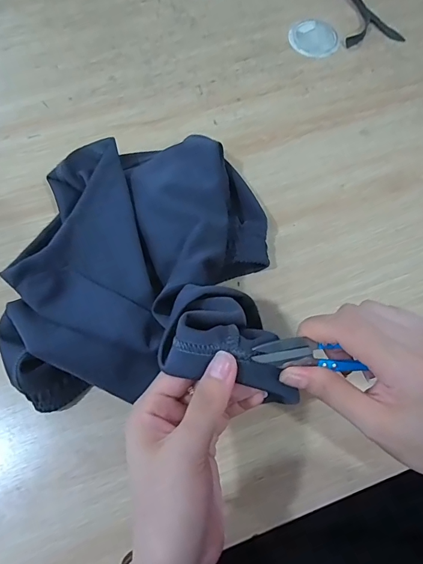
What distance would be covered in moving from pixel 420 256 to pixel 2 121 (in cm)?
49.9

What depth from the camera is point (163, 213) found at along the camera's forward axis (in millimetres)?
363

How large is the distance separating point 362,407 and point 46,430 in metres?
0.271

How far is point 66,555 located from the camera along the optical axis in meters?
0.329

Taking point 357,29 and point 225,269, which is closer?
point 225,269

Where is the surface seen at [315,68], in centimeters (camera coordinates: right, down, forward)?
(13.3, -27.3, 50.0)

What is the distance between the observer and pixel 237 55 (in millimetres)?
503

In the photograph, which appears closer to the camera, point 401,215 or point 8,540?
point 8,540

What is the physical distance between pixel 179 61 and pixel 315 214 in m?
0.265

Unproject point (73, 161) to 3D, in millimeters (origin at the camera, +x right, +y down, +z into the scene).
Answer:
(-143, -125, 403)

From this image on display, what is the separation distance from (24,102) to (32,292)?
0.278 meters

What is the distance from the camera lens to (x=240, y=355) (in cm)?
22.5

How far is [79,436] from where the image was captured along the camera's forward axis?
354 millimetres

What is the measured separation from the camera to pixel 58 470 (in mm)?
345

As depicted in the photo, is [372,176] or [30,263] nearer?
[30,263]

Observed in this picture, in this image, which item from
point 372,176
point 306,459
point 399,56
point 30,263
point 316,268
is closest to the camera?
point 30,263

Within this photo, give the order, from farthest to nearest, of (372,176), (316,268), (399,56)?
(399,56)
(372,176)
(316,268)

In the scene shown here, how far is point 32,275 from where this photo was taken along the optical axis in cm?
32.4

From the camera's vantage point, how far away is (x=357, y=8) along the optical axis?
0.533m

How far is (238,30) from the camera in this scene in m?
0.517

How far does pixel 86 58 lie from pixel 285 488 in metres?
0.536

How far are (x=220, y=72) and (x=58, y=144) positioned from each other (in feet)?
0.720

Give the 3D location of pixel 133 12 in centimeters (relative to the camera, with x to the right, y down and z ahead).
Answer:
(-10.6, -36.3, 51.9)
